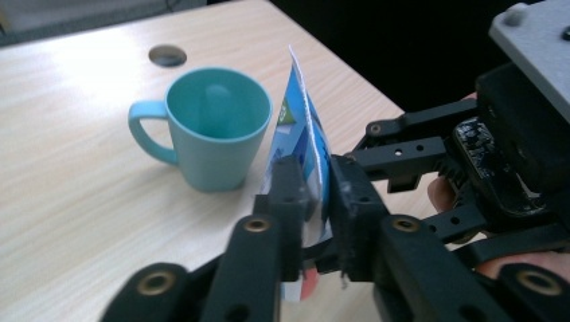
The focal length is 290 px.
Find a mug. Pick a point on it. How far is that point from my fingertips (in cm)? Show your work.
Where the fingertips would meet: at (310, 180), depth ≈ 11.4 cm
Mug: at (215, 126), depth ≈ 31.3 cm
Ahead = object depth − fingertip depth = 31.3 − 11.4 = 19.9 cm
Right of the fingertips ≈ -8.4 cm
Down from the fingertips ≈ -4.4 cm
Distance = √(ahead² + right² + down²) = √(19.9² + (-8.4)² + (-4.4)²) = 22.0 cm
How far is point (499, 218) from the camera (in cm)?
11.9
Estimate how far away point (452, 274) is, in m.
0.054
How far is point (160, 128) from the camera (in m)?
0.331
